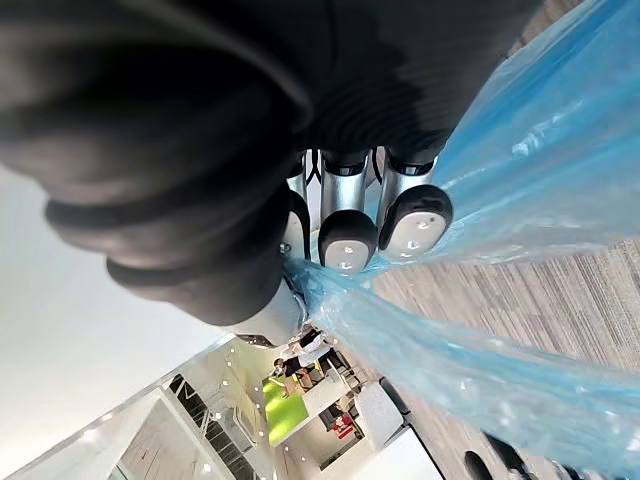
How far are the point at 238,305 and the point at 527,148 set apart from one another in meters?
0.19

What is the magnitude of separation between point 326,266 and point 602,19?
17.8 centimetres

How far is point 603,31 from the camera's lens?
0.14 meters

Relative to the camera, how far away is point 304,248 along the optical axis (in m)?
0.12

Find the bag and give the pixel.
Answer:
[525, 220]

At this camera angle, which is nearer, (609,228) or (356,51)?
(356,51)

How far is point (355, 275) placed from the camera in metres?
0.14

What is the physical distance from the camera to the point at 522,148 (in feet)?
0.58

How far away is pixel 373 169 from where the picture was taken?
0.454 ft

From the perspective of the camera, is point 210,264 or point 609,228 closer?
point 210,264

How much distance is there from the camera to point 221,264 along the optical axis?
0.215ft

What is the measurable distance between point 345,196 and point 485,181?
0.12 meters

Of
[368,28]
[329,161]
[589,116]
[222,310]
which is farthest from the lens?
[589,116]

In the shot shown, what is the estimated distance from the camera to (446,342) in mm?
138

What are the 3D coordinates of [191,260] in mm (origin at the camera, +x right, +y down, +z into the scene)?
(-24, 2, 61)

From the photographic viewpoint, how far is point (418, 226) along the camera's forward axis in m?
0.11

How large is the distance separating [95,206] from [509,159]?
0.21 metres

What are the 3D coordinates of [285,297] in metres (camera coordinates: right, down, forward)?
(-0.009, 0.016, 0.109)
